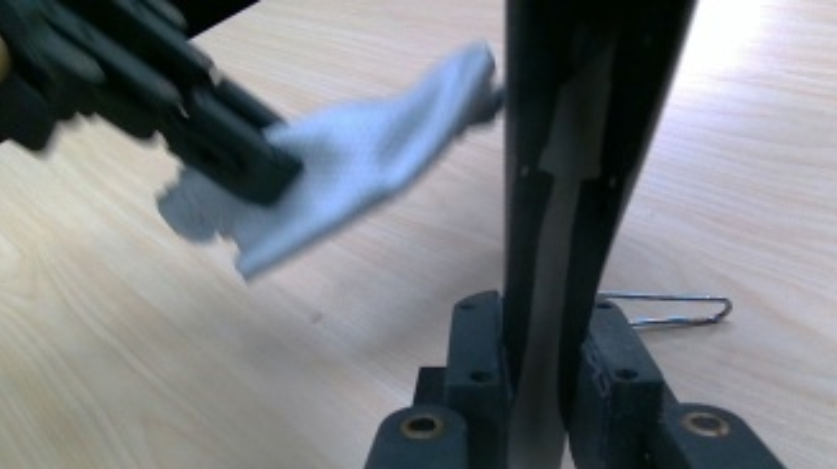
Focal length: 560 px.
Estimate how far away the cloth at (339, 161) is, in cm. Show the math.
Physical size ≈ 3.7 cm
Edge pixels: (316, 114), (363, 210)
Size in the image = √((363 - 316)² + (210 - 114)²) = 107 px
Distance = focal length · physical size / size in the image = 560 · 3.7 / 107 = 19.4 cm
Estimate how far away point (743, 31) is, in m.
0.350
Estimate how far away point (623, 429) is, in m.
0.075
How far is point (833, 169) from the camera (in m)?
0.256
